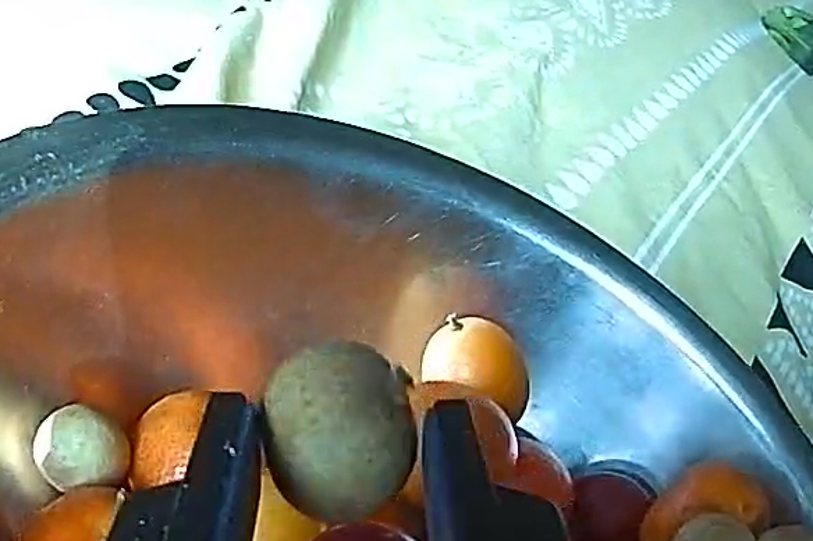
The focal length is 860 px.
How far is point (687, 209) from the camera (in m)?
0.425
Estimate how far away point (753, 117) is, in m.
0.536
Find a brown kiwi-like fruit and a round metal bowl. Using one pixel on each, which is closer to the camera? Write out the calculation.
Brown kiwi-like fruit: pixel (334, 406), depth ≈ 10.9 cm
Round metal bowl: pixel (110, 262), depth ≈ 19.4 cm
Depths: 10.9 < 19.4
Closer: brown kiwi-like fruit
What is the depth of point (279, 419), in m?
0.111
